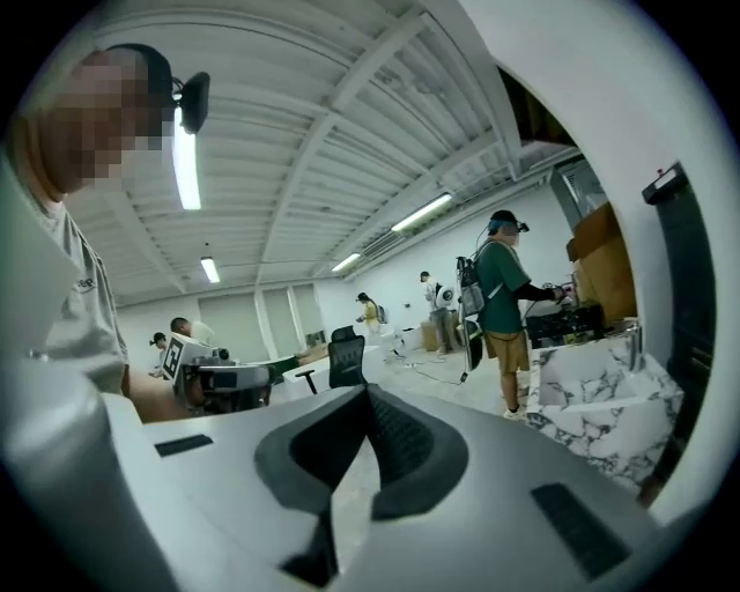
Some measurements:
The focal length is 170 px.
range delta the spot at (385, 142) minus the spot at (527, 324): 58 cm
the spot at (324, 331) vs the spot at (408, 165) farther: the spot at (324, 331)
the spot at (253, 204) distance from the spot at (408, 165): 213 cm
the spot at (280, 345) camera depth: 453 cm
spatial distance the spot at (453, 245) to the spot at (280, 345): 508 cm
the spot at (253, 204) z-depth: 189 cm
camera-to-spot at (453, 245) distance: 346 cm
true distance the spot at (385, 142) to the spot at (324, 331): 462 cm
